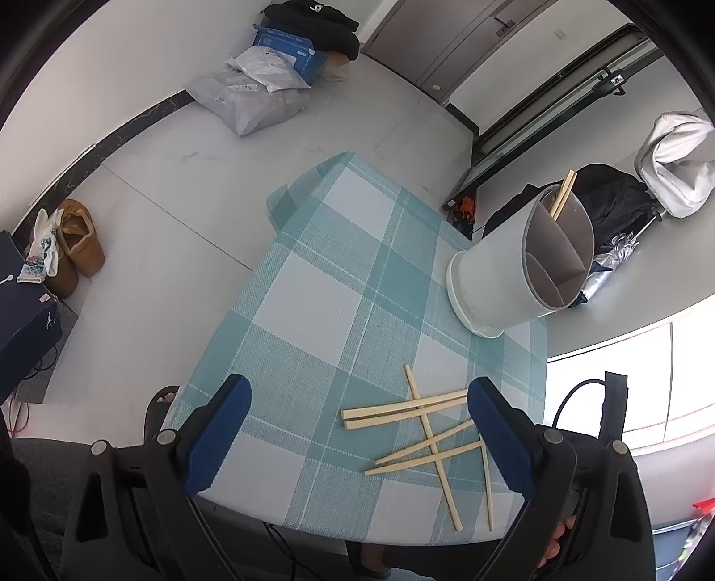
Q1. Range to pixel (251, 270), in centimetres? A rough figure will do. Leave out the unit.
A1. 63

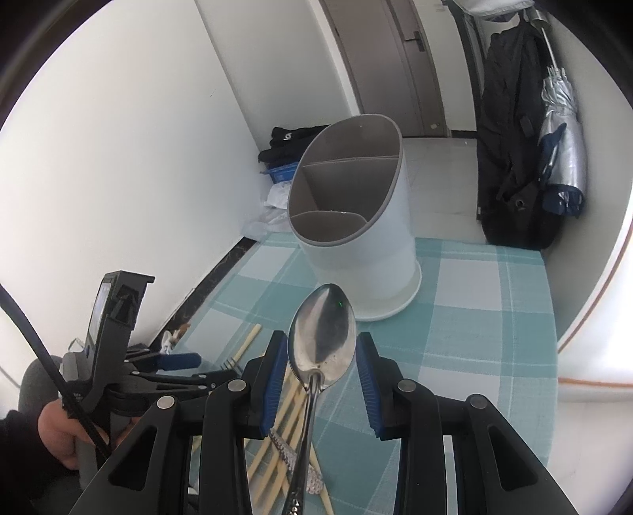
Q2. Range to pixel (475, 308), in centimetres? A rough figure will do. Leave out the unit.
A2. 21

